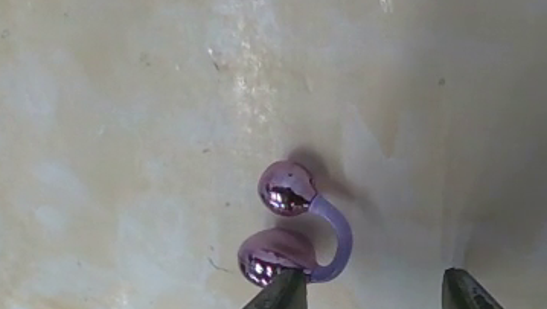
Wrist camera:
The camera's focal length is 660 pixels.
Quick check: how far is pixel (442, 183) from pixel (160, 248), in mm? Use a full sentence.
From pixel (442, 183) to pixel (160, 248) it is 84 mm.
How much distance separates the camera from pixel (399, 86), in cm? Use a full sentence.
From the lens, pixel (399, 86) is about 13.8 cm away.
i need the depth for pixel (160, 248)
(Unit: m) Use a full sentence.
The depth of pixel (160, 248) is 0.188 m.
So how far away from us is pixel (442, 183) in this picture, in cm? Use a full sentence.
The distance from the camera to pixel (442, 183) is 14.2 cm.
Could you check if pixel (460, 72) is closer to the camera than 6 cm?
no
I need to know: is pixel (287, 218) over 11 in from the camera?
no
